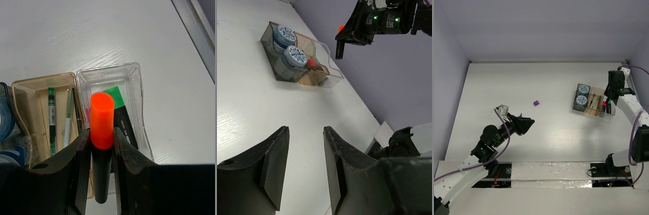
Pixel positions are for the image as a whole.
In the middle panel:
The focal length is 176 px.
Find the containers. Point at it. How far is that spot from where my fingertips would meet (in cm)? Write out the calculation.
Where the fingertips would meet: at (305, 129), depth ~ 14.9 cm
Containers: at (298, 60), depth ~ 44.6 cm
Forward = object depth - fingertip depth = 44.6 - 14.9 = 29.7 cm
Right of the fingertips ~ -3.0 cm
Down from the fingertips ~ -14.3 cm
Total distance = sqrt(forward**2 + right**2 + down**2) = sqrt(29.7**2 + (-3.0)**2 + (-14.3)**2) = 33.1 cm
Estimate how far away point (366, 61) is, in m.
0.763
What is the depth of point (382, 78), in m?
0.748
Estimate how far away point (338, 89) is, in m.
0.662
